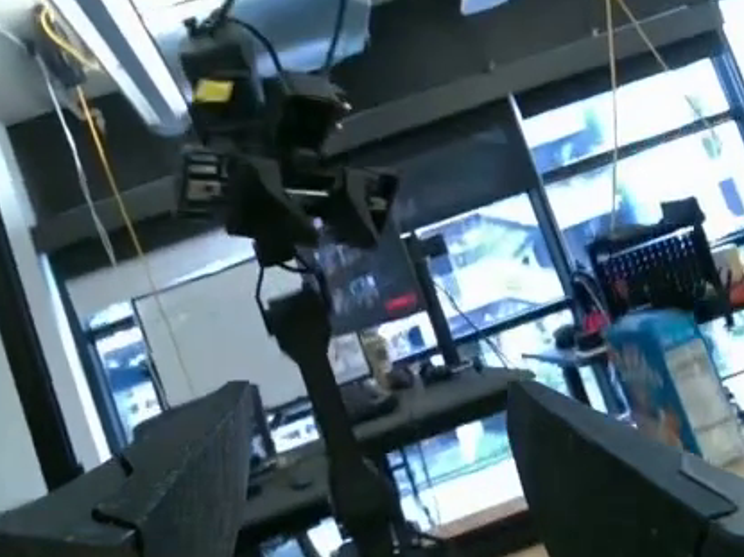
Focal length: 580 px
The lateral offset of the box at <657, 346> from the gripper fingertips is 25 centimeters right.
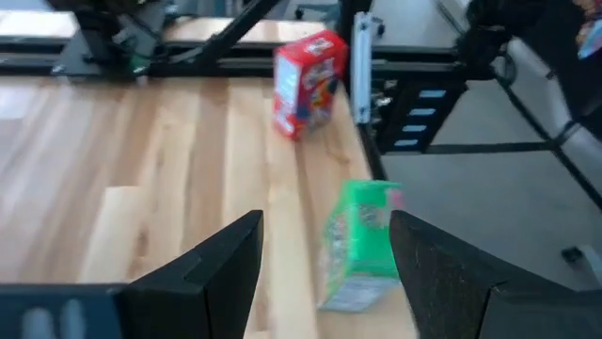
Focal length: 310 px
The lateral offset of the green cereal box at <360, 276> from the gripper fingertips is 3 centimeters right.
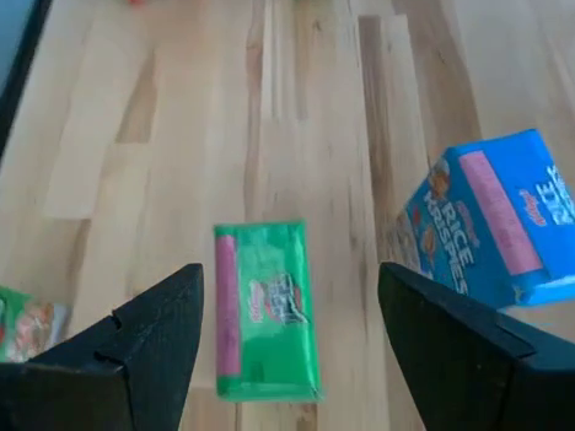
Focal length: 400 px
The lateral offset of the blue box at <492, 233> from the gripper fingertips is 8 centimeters right.
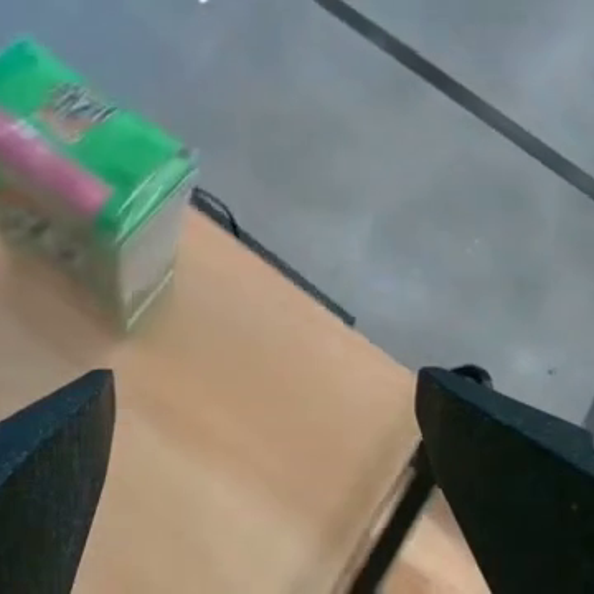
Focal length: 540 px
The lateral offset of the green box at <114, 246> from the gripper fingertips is 4 centimeters left.
